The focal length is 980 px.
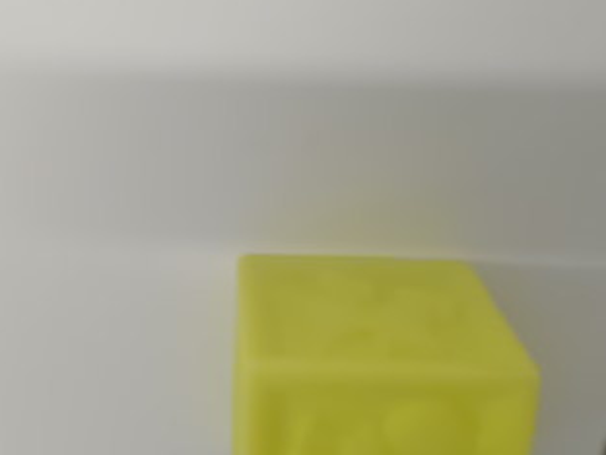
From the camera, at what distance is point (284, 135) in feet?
0.71

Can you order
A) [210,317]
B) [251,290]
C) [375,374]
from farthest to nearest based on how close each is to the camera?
1. [210,317]
2. [251,290]
3. [375,374]

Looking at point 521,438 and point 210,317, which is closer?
point 521,438

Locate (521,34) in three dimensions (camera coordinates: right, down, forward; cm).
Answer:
(4.6, -4.1, 21.1)

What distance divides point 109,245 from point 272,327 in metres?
0.05

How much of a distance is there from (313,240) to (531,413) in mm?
63

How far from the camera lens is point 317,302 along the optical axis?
7.94 inches

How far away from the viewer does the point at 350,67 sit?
211 mm

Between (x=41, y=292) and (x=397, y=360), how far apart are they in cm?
8.8

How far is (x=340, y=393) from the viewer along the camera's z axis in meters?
0.18

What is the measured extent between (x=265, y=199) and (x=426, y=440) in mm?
66

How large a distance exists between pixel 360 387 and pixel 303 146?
61 mm

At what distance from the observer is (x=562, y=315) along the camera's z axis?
0.759ft

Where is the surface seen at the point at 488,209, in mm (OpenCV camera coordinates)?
(41, -4, 223)

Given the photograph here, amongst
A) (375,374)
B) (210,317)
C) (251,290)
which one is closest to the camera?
(375,374)

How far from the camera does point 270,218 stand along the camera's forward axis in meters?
0.22

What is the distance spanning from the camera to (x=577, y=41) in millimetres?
212

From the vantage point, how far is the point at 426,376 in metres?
0.18

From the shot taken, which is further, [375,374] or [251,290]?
[251,290]

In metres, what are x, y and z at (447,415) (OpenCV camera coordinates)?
(0.026, 0.033, 0.180)

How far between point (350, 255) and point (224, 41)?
56mm

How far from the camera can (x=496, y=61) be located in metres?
0.21

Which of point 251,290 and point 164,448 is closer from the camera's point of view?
point 251,290
